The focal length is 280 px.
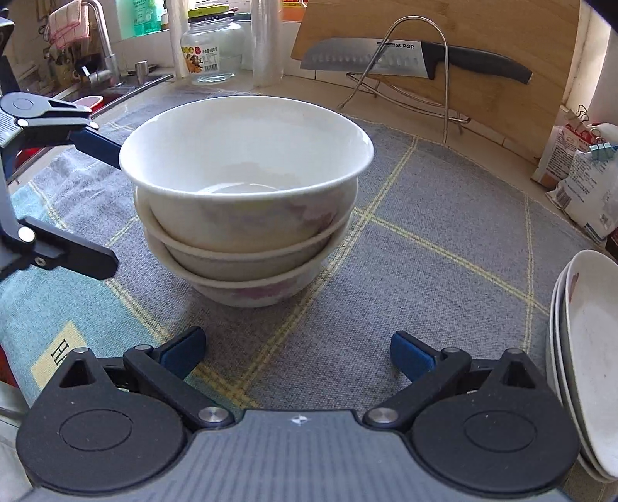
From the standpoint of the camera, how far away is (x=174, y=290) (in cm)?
17.0

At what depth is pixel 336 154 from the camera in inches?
5.22

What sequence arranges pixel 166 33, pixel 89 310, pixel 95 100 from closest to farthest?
pixel 89 310
pixel 95 100
pixel 166 33

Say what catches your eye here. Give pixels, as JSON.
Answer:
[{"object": "clear glass jar", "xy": [210, 50]}]

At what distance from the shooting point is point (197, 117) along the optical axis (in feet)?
0.47

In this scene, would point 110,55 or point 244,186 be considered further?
point 110,55

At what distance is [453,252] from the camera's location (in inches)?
7.65

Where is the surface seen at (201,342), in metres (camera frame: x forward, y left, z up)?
(0.131, 0.047, -0.038)

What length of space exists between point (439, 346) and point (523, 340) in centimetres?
7.3

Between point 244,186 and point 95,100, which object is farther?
point 95,100

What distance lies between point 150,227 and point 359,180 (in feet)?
0.62

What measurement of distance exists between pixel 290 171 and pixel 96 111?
0.48m

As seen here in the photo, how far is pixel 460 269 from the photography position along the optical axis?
184 millimetres

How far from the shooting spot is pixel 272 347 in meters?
0.15

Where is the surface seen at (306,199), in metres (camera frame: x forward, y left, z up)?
(0.083, -0.002, 0.019)

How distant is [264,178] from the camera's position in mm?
161

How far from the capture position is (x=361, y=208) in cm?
21.9

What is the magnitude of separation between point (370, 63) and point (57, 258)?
1.190 ft
